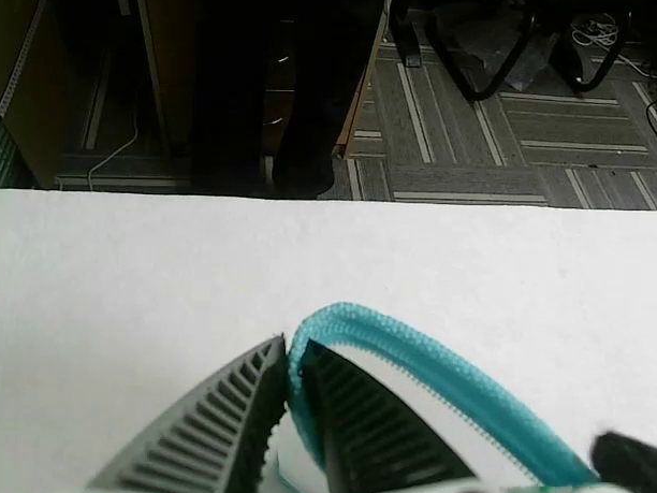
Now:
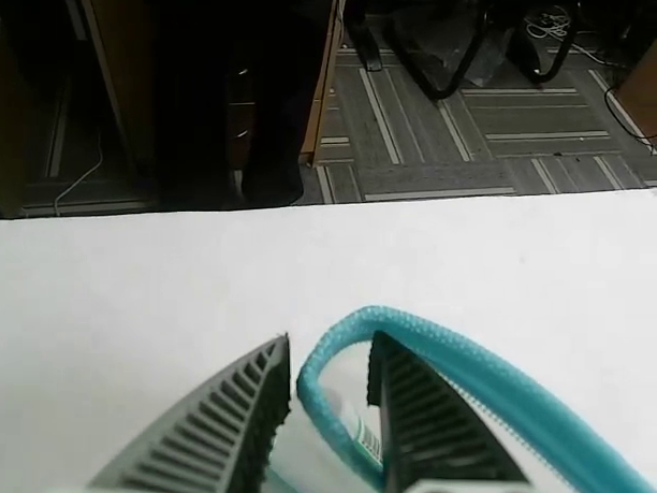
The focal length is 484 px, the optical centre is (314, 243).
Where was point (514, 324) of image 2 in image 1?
[558, 339]
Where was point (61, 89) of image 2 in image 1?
[101, 63]
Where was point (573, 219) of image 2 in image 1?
[624, 237]
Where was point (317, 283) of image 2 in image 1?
[362, 279]
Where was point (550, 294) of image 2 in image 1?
[596, 311]
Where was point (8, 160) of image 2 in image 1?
[46, 129]
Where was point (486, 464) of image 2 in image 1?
on the gripper
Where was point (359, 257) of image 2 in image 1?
[405, 257]
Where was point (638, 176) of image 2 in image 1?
out of view
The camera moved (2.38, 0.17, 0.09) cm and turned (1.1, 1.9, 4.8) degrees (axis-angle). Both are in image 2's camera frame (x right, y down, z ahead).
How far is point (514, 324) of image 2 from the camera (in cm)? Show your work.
Match in image 1: (558, 339)
Lens distortion: small
With the camera's turn undone = (558, 339) rotated by (-1.1, -1.9, -4.8) degrees = (546, 327)
Disparity in x = 546 - 514 = 32 px
Pixels from centre = 546 - 314 = 232 px
Depth = (focal length * move right - pixels from centre * move ahead) / disparity = (484 * 2.38 - 232 * 0.09) / 32 = (1151.92 - 20.88) / 32 = 1131.04 / 32 = 35.3 cm
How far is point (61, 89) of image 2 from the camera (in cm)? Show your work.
Match in image 1: (101, 63)
Lens distortion: small
With the camera's turn undone = (101, 63) rotated by (-1.1, -1.9, -4.8) degrees = (69, 90)
Disparity in x = 69 - 61 = 8 px, too small to triangulate
Depth by eye: about 148.1 cm
